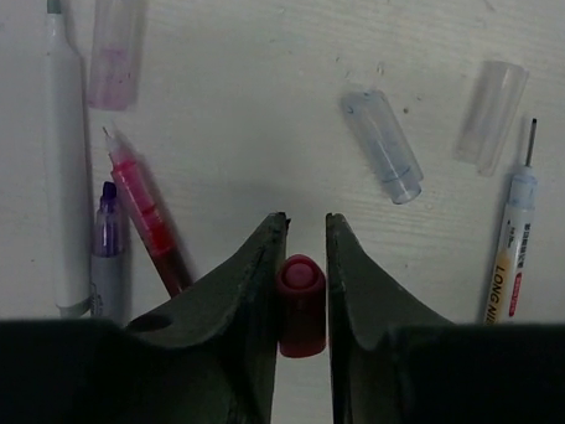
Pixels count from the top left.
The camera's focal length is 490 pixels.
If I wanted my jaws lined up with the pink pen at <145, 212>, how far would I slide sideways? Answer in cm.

5.9 centimetres to the left

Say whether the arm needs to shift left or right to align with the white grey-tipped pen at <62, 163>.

left

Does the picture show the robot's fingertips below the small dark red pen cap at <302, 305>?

no

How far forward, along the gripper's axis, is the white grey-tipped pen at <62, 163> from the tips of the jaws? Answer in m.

0.021 metres

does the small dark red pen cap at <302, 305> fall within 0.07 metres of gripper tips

yes

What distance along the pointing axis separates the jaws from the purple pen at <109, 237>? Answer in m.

0.007 metres

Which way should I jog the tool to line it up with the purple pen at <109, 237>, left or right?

left

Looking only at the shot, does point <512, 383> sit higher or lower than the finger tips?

lower

